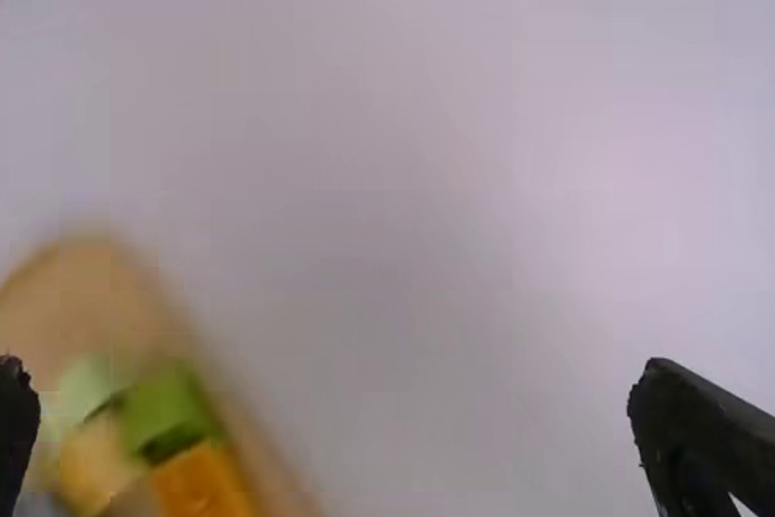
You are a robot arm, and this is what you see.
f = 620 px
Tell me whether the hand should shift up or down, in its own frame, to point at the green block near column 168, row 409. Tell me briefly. It's down in the gripper's frame.
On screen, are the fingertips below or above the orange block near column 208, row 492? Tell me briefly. In the picture, the fingertips are above the orange block near column 208, row 492.
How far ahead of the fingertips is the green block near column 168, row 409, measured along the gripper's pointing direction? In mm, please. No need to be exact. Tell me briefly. Around 118 millimeters forward.
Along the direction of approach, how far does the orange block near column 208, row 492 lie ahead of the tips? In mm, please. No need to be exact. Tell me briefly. Approximately 98 millimeters.
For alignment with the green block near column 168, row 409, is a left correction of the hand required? Yes.
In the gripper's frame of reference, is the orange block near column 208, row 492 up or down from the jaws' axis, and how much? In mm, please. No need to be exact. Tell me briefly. It's 158 millimeters down in the gripper's frame.
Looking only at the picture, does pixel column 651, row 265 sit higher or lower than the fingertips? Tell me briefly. Pixel column 651, row 265 is higher in the picture.
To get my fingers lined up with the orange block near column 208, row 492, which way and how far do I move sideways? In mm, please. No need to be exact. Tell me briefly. Best guess: 49 millimeters to the left.
